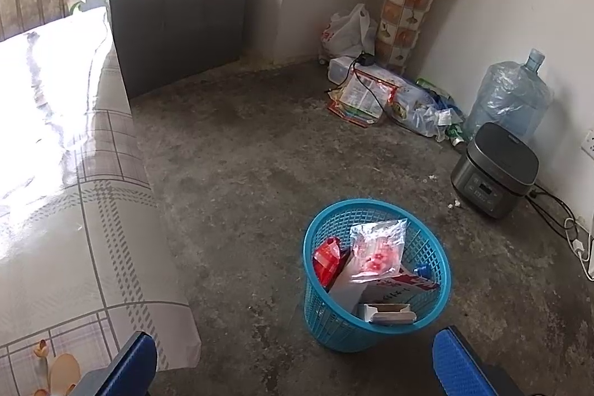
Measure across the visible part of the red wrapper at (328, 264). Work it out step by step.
True size ≈ 6.3 cm
Edge pixels: (323, 241), (332, 281)
Apparent size = sqrt((332 - 323)^2 + (281 - 241)^2) = 41 px
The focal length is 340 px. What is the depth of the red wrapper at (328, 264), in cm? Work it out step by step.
Distance = focal length * true size / apparent size = 340 * 6.3 / 41 = 52.2 cm
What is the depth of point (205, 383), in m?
0.58
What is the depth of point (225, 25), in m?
1.14
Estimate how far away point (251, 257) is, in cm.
76.1
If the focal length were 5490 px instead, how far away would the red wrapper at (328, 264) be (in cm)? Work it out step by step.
Distance = focal length * true size / apparent size = 5490 * 6.3 / 41 = 843.6 cm
